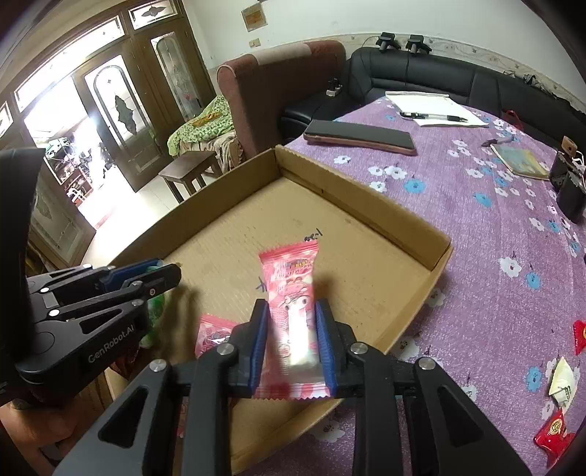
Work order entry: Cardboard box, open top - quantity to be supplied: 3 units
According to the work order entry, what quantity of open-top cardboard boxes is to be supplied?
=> The work order entry specifies a quantity of 3 units.
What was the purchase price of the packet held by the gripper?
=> The price of the packet cannot be determined from the photograph.
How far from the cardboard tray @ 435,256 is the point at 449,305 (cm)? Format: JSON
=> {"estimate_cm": 3.9}
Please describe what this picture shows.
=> A black gripper holds a pink and white packet over an open cardboard box on a table with a purple floral covering, with a dark sofa and a doorway in the background.
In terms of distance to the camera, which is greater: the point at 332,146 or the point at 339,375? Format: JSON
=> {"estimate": "point at 332,146"}
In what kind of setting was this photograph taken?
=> It appears to have been taken indoors, in a room furnished with a sofa and a table.
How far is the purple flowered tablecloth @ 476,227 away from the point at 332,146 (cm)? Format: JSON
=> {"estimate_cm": 21.0}
